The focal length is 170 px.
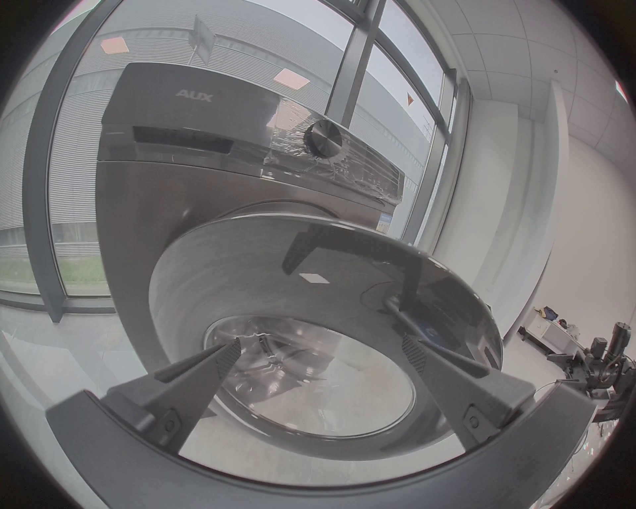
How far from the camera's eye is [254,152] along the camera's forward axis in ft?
0.61

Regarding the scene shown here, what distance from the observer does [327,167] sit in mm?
252

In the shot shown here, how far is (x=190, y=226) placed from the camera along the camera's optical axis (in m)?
0.19

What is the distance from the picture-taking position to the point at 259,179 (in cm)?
20.9

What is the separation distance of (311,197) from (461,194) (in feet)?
8.04

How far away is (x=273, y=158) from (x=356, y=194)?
0.18 metres

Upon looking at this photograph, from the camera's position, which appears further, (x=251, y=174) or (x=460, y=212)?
(x=460, y=212)

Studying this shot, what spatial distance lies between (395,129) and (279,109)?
4.760 feet

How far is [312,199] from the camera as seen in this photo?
10.70 inches

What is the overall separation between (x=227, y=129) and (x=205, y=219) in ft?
0.37

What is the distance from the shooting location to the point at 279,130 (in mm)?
191

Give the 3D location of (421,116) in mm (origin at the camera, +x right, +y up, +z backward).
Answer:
(1064, 1387, -1280)

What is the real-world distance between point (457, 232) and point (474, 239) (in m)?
0.24

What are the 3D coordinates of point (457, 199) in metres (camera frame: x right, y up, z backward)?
(1.798, 0.690, -1.767)

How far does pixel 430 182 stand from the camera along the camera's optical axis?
1.68m

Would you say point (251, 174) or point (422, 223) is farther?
point (422, 223)

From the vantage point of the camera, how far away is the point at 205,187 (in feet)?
0.58

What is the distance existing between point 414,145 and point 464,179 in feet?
3.20

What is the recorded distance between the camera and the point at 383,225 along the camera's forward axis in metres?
0.43

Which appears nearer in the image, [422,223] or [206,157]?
[206,157]

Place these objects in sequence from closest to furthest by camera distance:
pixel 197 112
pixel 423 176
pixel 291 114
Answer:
pixel 197 112
pixel 291 114
pixel 423 176

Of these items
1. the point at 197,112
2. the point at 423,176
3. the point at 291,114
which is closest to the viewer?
the point at 197,112

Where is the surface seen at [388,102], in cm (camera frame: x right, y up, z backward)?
(54.4, 115.2, -98.9)
